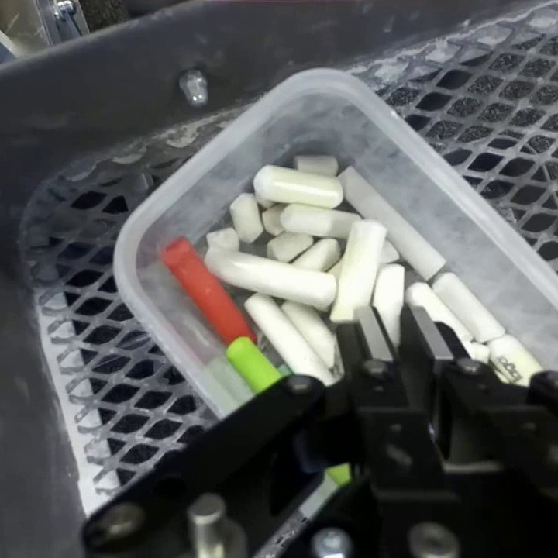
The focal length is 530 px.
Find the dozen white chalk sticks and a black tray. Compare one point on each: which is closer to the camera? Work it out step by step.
Dozen white chalk sticks: at (271, 277), depth ~ 16.9 cm
Black tray: at (25, 101), depth ~ 14.5 cm
Compare the depths: 14.5 < 16.9
Closer to the camera: black tray
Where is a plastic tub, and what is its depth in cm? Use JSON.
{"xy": [322, 80], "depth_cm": 14.6}
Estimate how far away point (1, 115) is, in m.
0.146
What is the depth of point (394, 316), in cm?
17.2
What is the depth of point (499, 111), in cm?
19.4
